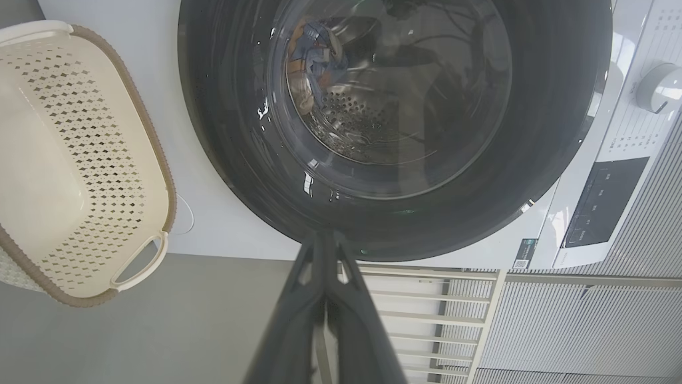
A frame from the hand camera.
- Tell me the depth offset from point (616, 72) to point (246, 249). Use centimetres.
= 22.6
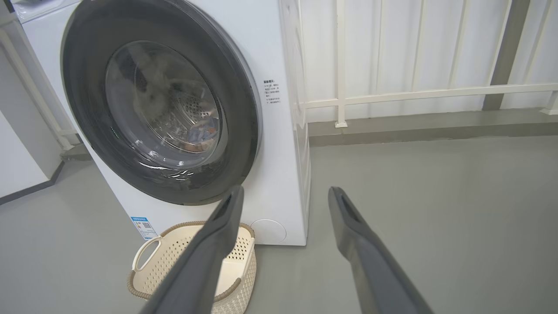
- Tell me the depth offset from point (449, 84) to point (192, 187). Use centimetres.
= -59.1
